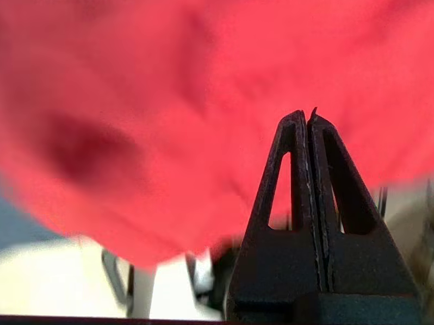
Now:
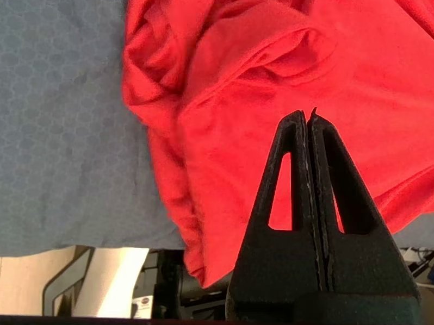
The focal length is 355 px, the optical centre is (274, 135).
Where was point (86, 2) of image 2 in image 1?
out of view
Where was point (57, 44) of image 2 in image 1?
out of view
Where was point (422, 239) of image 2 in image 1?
out of view
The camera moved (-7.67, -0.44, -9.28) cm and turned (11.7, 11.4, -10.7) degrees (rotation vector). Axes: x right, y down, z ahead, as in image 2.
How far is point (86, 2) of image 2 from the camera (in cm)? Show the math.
Same point in image 1: out of view, so can't triangulate
Depth by eye ~ 18.2 cm
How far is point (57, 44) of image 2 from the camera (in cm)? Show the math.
Same point in image 1: out of view, so can't triangulate
Depth by eye ~ 18.1 cm
